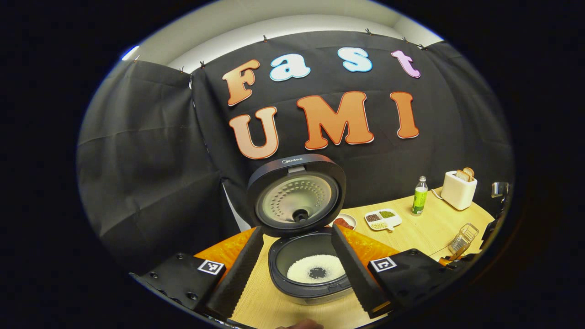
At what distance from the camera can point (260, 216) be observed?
32.7 centimetres

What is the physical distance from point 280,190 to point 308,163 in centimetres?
9.4

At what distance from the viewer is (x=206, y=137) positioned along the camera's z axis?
0.887 meters

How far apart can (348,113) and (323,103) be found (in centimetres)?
13.7

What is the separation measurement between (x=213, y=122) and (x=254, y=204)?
2.828ft

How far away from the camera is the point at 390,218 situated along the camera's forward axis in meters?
0.506

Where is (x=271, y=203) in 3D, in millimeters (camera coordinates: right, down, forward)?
(-48, 97, 322)

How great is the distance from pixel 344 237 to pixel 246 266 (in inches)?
3.57

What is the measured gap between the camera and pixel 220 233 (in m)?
0.802

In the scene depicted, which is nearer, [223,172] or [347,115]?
[347,115]

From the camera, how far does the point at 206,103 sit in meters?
0.833

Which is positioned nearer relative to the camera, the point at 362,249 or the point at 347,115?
the point at 362,249

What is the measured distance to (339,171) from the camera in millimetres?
289

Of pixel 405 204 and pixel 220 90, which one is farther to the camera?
pixel 220 90

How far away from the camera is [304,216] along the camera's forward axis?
0.357 metres

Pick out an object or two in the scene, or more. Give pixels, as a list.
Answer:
- rice cooker [311,274]

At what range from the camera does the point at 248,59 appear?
0.696 meters

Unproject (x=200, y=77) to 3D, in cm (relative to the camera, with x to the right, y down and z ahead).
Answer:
(-73.6, -81.0, 78.6)
